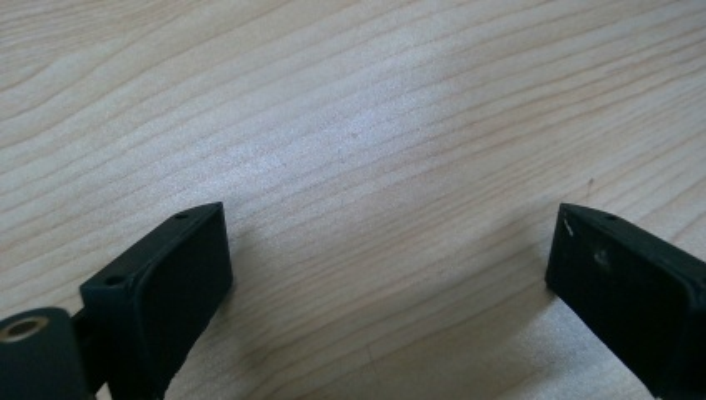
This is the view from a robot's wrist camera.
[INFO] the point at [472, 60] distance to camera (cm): 11.3
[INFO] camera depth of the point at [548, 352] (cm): 9.5
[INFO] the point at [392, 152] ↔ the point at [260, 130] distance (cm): 4.0
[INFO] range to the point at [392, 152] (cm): 10.6
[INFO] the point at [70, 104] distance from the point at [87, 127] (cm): 1.0
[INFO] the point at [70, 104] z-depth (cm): 11.0
